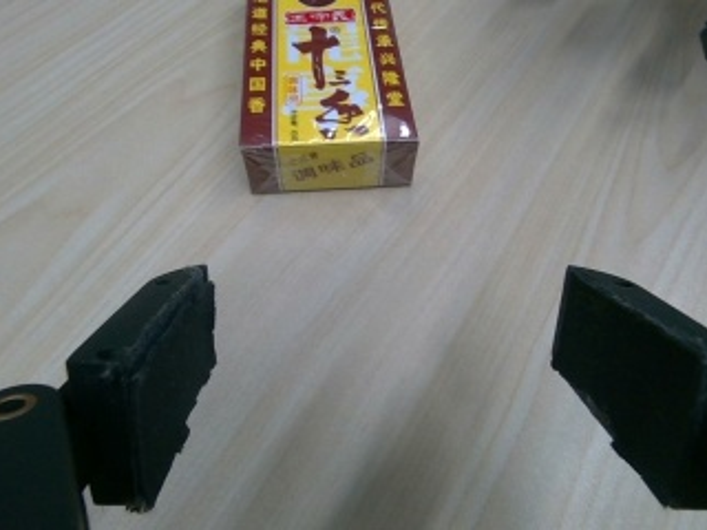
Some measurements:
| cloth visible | no |
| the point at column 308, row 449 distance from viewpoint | 13.2 centimetres |
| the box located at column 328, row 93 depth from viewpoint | 16.8 centimetres |
